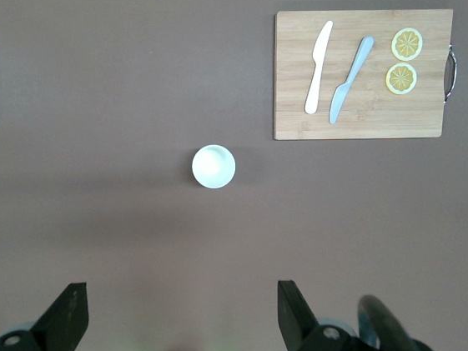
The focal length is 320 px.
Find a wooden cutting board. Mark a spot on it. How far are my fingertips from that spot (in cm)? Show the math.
Where the fingertips would meet: pixel (182, 286), depth ≈ 16.4 cm
Wooden cutting board: pixel (360, 74), depth ≈ 61.6 cm
Forward = object depth - fingertip depth = 61.6 - 16.4 = 45.2 cm
Right of the fingertips ≈ 31.2 cm
Down from the fingertips ≈ -24.1 cm
Total distance = √(forward² + right² + down²) = √(45.2² + 31.2² + (-24.1)²) = 60.0 cm
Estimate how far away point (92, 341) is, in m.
0.703
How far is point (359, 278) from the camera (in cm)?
68.8
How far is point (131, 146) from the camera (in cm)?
64.3
